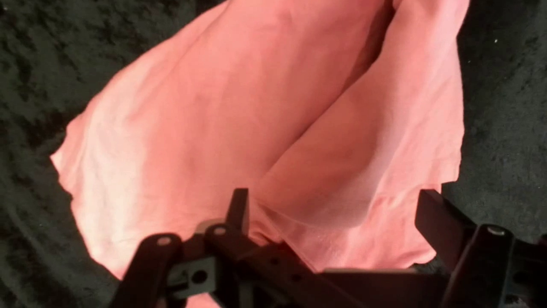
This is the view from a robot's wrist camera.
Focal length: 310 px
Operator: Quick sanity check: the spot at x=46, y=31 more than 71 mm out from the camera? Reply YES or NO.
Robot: YES
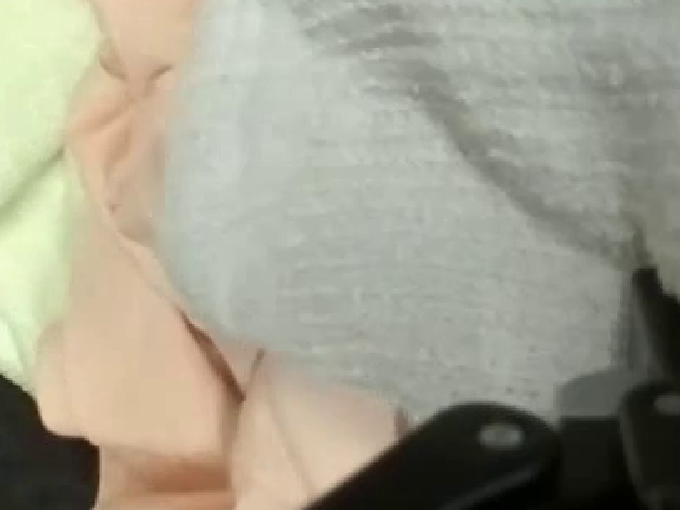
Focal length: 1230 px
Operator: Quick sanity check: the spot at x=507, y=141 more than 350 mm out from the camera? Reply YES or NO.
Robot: NO
